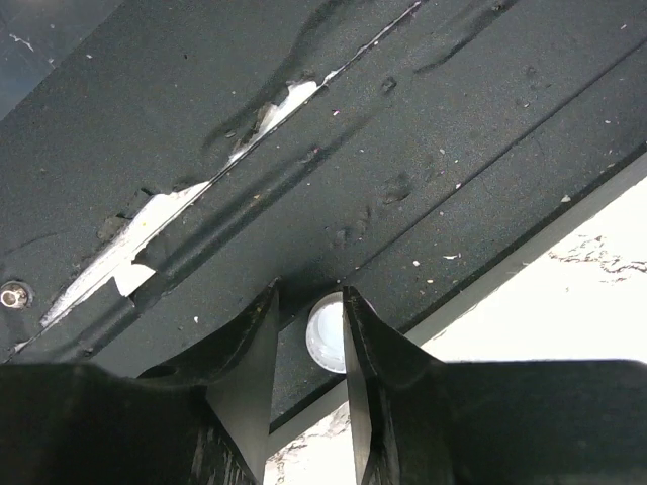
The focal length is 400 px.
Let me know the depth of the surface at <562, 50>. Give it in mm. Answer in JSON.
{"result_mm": 138}

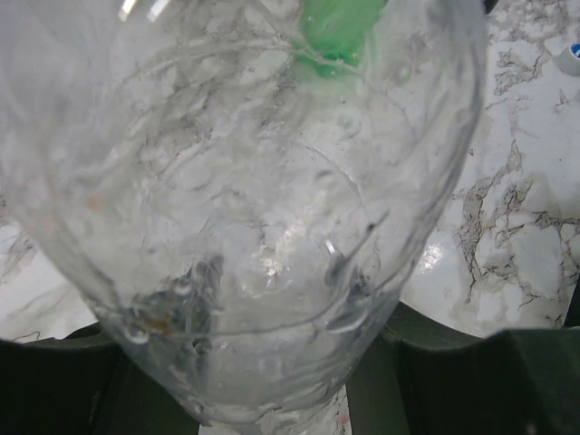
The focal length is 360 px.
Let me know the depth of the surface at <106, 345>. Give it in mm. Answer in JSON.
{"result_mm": 62}

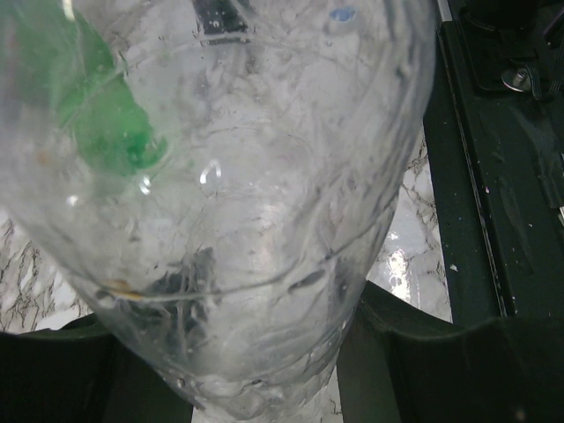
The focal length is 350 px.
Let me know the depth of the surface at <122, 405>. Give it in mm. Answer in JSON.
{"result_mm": 70}

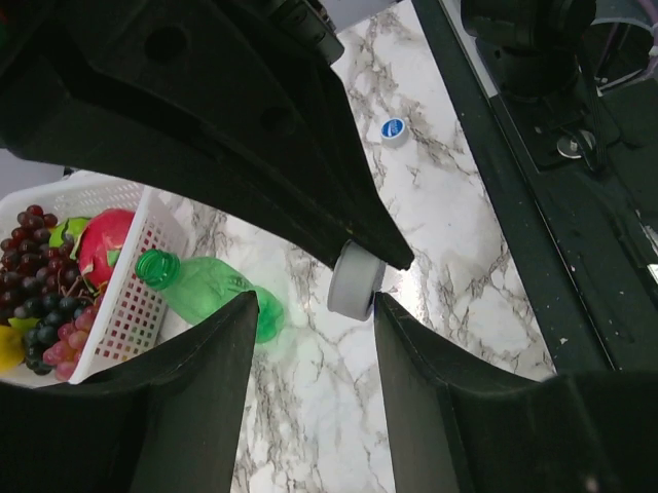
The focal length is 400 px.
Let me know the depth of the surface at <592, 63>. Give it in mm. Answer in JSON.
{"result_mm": 393}

